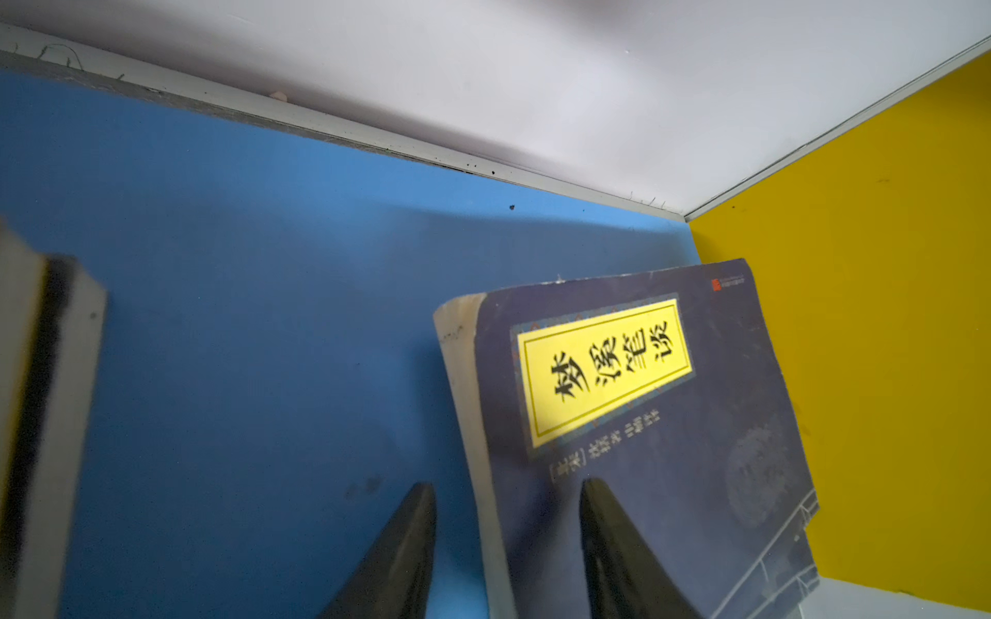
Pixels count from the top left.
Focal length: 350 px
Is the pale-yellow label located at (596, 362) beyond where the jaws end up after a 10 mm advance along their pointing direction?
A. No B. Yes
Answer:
B
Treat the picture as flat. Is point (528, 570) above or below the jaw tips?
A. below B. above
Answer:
A
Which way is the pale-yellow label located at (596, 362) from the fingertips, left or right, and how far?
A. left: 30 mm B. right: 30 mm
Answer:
B
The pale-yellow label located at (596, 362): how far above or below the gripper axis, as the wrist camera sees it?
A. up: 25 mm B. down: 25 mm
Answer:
A
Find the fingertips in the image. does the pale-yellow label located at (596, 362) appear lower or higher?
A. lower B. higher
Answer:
B
